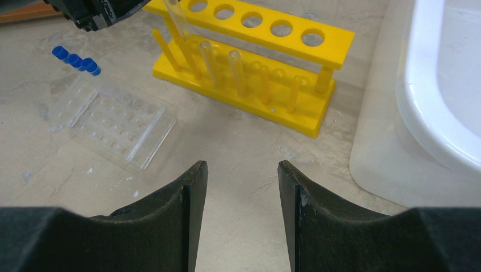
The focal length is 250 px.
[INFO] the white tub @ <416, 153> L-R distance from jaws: 10 centimetres right
